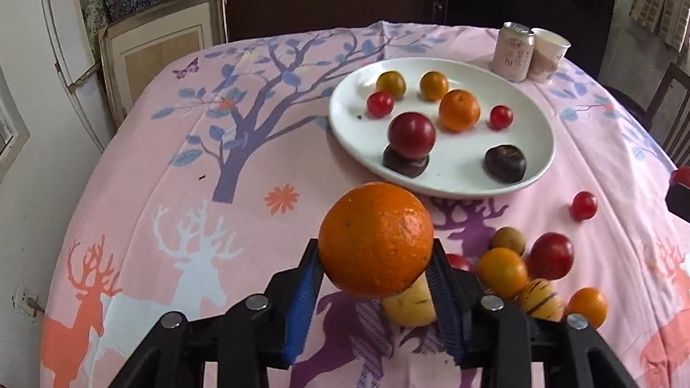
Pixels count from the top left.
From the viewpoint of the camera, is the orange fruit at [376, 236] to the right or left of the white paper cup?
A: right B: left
B: left
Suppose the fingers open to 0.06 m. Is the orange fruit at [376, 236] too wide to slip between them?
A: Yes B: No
B: No
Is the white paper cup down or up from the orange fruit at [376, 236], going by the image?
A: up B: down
A: up
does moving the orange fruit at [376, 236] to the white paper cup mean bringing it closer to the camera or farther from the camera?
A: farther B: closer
A: farther
